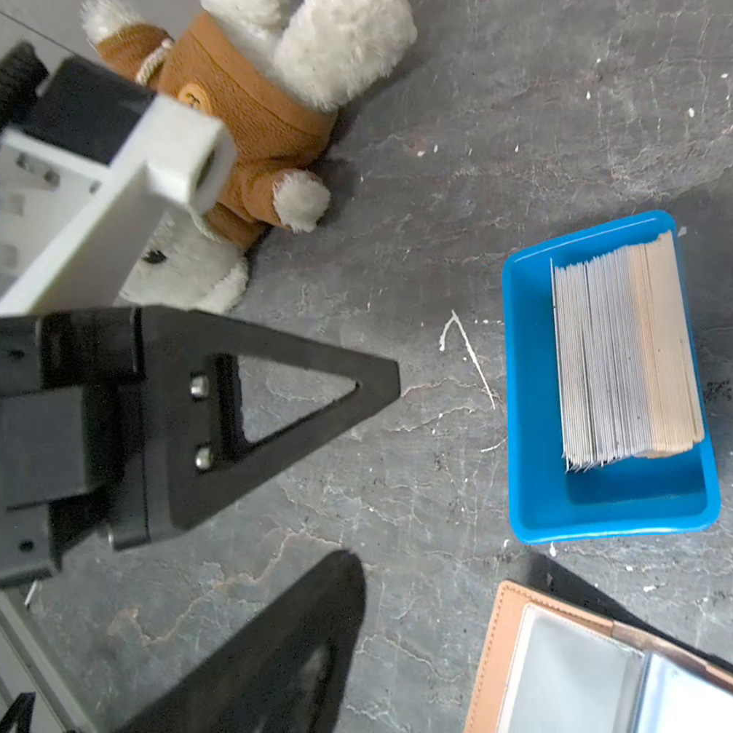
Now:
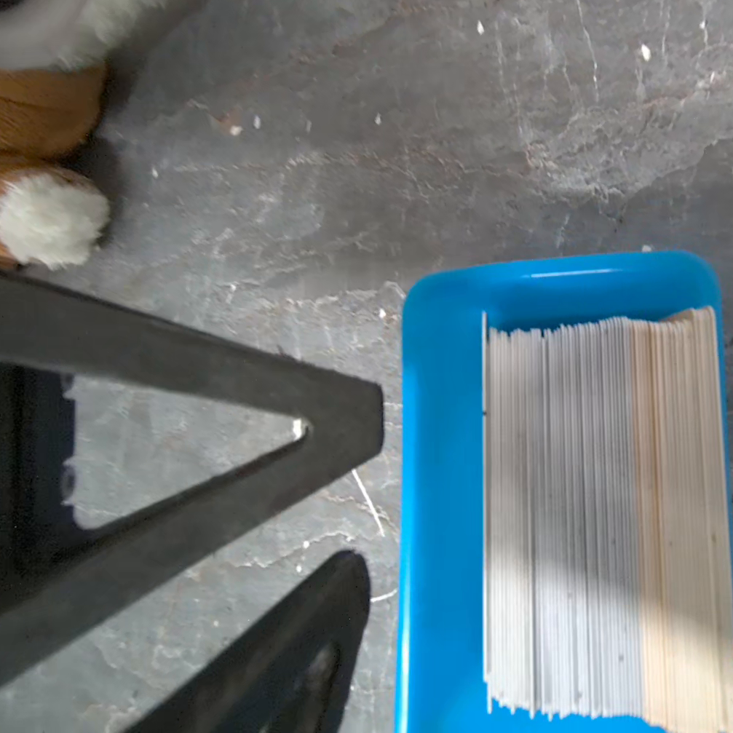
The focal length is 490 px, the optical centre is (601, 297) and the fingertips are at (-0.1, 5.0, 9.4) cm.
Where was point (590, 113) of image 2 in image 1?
[654, 147]
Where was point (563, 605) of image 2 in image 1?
[605, 399]
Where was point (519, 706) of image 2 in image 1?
[584, 460]
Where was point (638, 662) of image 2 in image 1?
[648, 419]
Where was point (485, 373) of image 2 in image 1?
[554, 293]
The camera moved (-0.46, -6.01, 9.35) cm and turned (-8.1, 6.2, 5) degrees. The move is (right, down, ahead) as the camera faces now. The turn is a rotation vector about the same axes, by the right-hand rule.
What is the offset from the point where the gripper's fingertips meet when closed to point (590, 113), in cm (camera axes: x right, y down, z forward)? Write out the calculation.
Same point in image 1: (654, 147)
Lens distortion: small, but non-square pixels can throw off triangulation
Estimated depth: about 18.3 cm
Right of the camera: about -0.4 cm
Down from the camera: about -6.5 cm
From the fingertips = (right, down, depth) - fingertips = (-0.4, -6.5, 18.3) - (-0.1, 5.0, 9.4) = (-0.3, -11.5, 8.9) cm
Between the fingers? no
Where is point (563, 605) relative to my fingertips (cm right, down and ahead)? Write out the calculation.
Same point in image 1: (605, 399)
Lens distortion: small
Corrected for the turn = (605, 399) rotated by (8.1, -6.2, -5) degrees = (558, 330)
Parallax in y = 330 - 605 = -275 px
Pixels from centre = 330 - 297 = 33 px
Depth = (focal length * move down - pixels from centre * move ahead) / parallax = (490 * (-6.01) - 33 * 9.35) / (-275) = (-2944.9 - 308.55) / (-275) = -3253.45 / (-275) = 11.8 cm
Right of the camera: about -0.9 cm
Down from the camera: about 7.0 cm
From the fingertips = (right, down, depth) - fingertips = (-0.9, 7.0, 11.8) - (-0.1, 5.0, 9.4) = (-0.8, 2.0, 2.4) cm
Between the fingers? no
